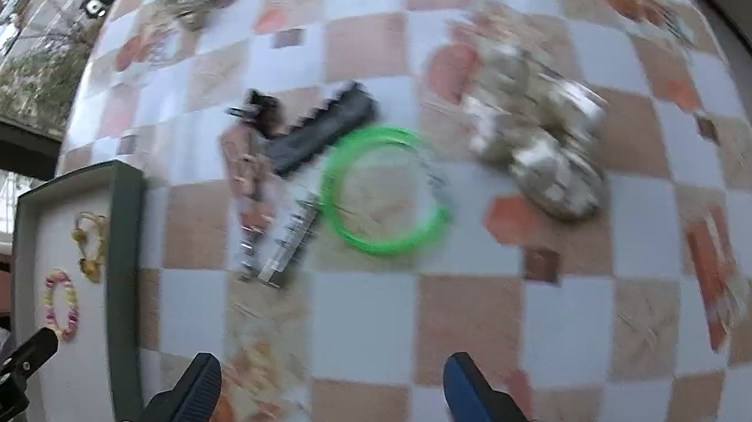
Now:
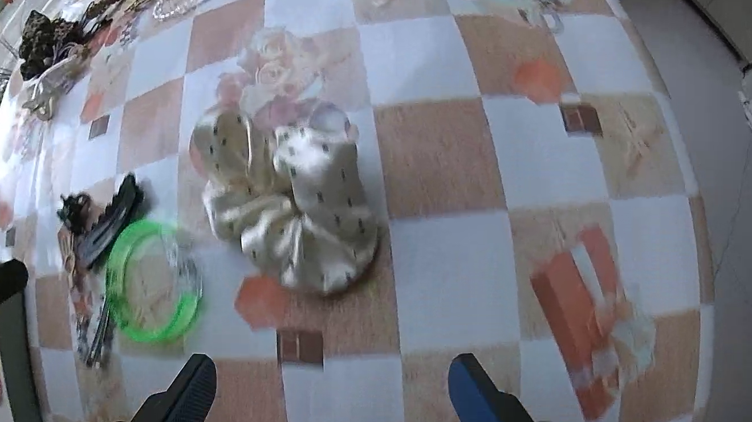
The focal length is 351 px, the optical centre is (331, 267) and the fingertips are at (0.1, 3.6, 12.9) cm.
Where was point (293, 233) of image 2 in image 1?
[562, 160]
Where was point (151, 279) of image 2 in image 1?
[380, 190]
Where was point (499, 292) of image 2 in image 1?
[669, 239]
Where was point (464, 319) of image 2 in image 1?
[651, 255]
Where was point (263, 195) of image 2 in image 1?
[529, 125]
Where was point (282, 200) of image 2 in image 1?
[544, 133]
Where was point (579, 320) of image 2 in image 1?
[710, 270]
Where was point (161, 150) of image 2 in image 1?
[387, 69]
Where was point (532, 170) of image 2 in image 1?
[683, 157]
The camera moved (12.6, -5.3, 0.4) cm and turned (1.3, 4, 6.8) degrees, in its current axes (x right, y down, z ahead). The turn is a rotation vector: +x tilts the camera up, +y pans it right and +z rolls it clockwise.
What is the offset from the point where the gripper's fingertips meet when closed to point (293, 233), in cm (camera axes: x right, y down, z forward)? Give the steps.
Same point in image 1: (562, 160)
Lens distortion: too large to triangulate
Estimated depth ~ 16.4 cm
Right of the camera = (x - centre x) * depth / focal length = (293 - 331) * 16.4 / 351 = -1.8 cm
Down from the camera = (y - centre y) * depth / focal length = (233 - 267) * 16.4 / 351 = -1.6 cm
From the fingertips = (right, down, depth) - fingertips = (-1.8, -1.6, 16.4) - (0.1, 3.6, 12.9) = (-1.9, -5.2, 3.5) cm
Would closing now pinch that exact spot? no
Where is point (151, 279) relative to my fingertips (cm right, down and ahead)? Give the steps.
Same point in image 1: (380, 190)
Lens distortion: too large to triangulate
Estimated depth ~ 20.8 cm
Right of the camera ~ -11.7 cm
Down from the camera ~ 0.8 cm
From the fingertips = (right, down, depth) - fingertips = (-11.7, 0.8, 20.8) - (0.1, 3.6, 12.9) = (-11.8, -2.8, 7.9) cm
Would closing now pinch that exact spot? no
